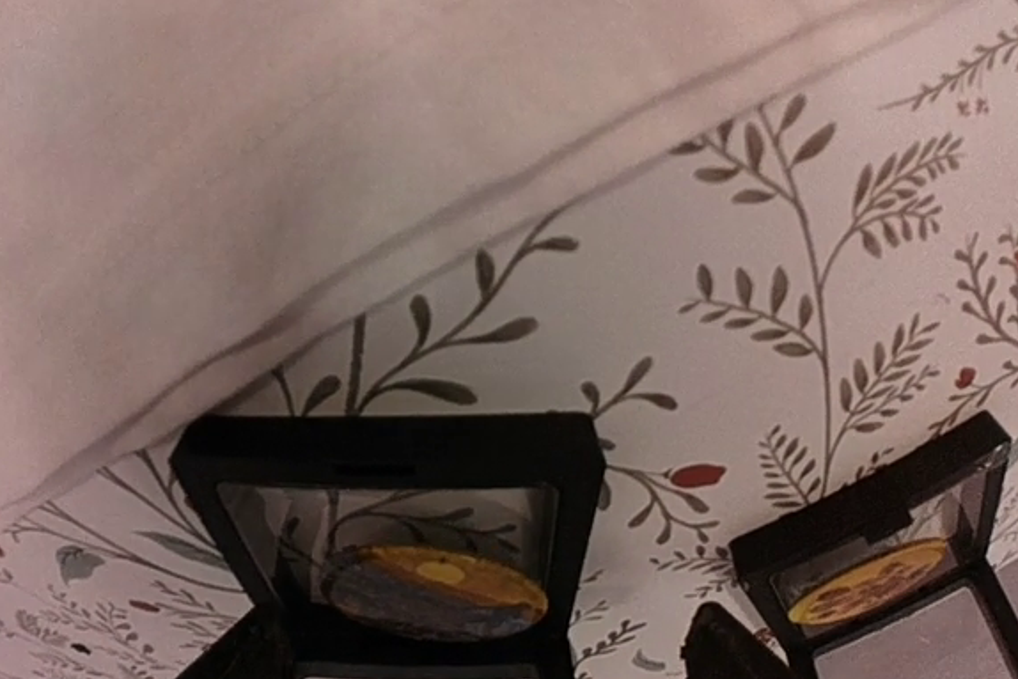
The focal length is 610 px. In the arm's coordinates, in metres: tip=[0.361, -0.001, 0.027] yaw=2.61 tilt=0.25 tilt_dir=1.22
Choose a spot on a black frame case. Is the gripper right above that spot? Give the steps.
Black frame case: pixel (871, 506)
Going straight down, the gripper lands at: (485, 593)
Offset right in the image ≈ 0.084 m
Offset up in the image ≈ 0.001 m
Image right, in the arm's axes = (cos(yaw), sin(yaw)) = (cos(2.61), sin(2.61)) = (-0.862, 0.507)
Image up, in the arm's axes = (-sin(yaw), cos(yaw)) = (-0.507, -0.862)
Move = offset right · image right + offset up · image up = 0.084 · (-0.862, 0.507) + 0.001 · (-0.507, -0.862) = (-0.073, 0.042) m
Goal = tip + move = (0.361, -0.001) + (-0.073, 0.042) = (0.288, 0.041) m
Distance to move = √((-0.073)² + 0.042²) = 0.084 m
Lined up (within 0.02 m)? 0.084 ≥ 0.02, so no
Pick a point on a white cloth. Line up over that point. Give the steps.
White cloth: pixel (213, 128)
Going straight down, the gripper lands at: (485, 593)
Offset right in the image ≈ -0.032 m
Offset up in the image ≈ 0.078 m
Image right, in the arm's axes = (cos(yaw), sin(yaw)) = (cos(2.61), sin(2.61)) = (-0.862, 0.507)
Image up, in the arm's axes = (-sin(yaw), cos(yaw)) = (-0.507, -0.862)
Move = offset right · image right + offset up · image up = -0.032 · (-0.862, 0.507) + 0.078 · (-0.507, -0.862) = (-0.012, -0.083) m
Goal = tip + move = (0.361, -0.001) + (-0.012, -0.083) = (0.349, -0.084) m
Distance to move = √((-0.012)² + (-0.083)²) = 0.084 m
Lined up before moving (within 0.02 m)? 0.084 ≥ 0.02, so no
